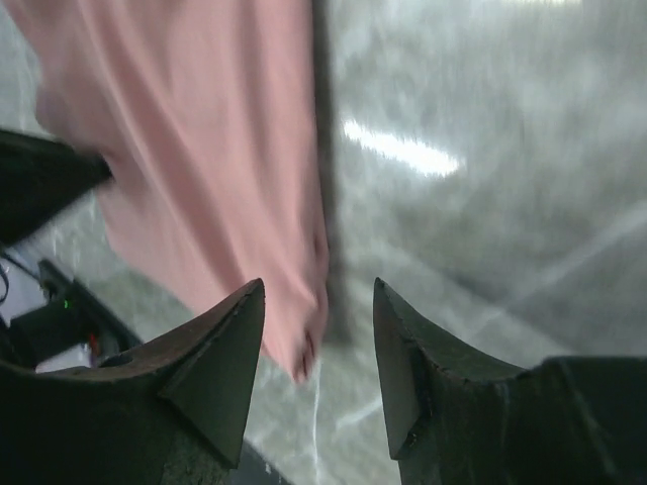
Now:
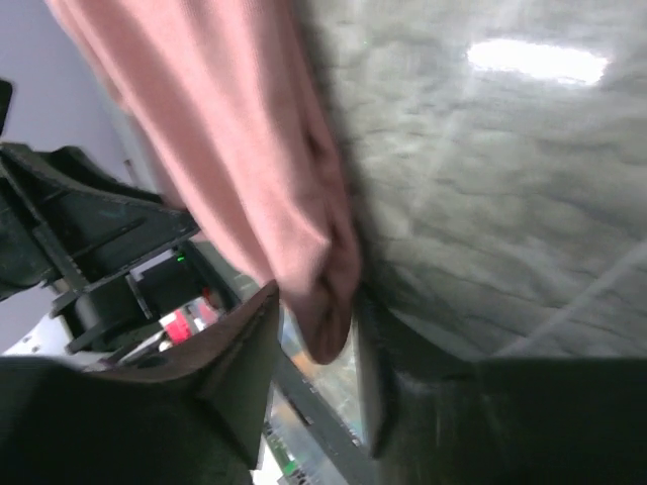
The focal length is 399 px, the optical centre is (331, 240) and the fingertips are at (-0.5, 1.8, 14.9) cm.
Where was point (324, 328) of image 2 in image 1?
[302, 366]
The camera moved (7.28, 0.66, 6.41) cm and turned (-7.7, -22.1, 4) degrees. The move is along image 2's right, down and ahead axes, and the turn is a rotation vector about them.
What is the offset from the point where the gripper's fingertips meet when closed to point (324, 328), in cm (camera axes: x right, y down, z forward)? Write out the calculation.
Match in image 1: (302, 366)
Lens distortion: small
Without the rotation = (302, 366) rotated by (7.7, 22.1, -4) degrees = (466, 310)
Parallax in x = 466 - 324 = 142 px
Pixels from centre = 466 - 331 = 135 px
Depth = (focal length * move right - pixels from centre * move ahead) / parallax = (399 * 7.28 - 135 * 6.41) / 142 = (2904.72 - 865.35) / 142 = 2039.37 / 142 = 14.4 cm
Right of the camera = (x - centre x) * depth / focal length = (324 - 331) * 14.4 / 399 = -0.3 cm
Down from the camera = (y - centre y) * depth / focal length = (328 - 240) * 14.4 / 399 = 3.2 cm
From the fingertips = (right, down, depth) - fingertips = (-0.3, 3.2, 14.4) - (-0.5, 1.8, 14.9) = (0.2, 1.4, -0.5) cm
Between the fingers? yes
